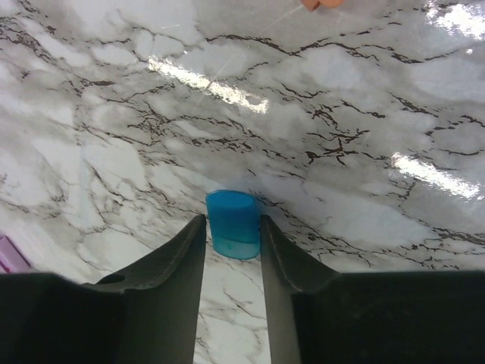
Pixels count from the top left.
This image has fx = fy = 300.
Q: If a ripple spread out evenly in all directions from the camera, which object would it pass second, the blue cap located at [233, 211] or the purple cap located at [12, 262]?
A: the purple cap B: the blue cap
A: A
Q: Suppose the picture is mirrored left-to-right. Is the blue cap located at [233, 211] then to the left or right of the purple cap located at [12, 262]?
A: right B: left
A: B
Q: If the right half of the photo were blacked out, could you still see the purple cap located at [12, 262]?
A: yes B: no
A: A
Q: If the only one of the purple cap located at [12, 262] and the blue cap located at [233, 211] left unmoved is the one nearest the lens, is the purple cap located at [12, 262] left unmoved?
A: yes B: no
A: B
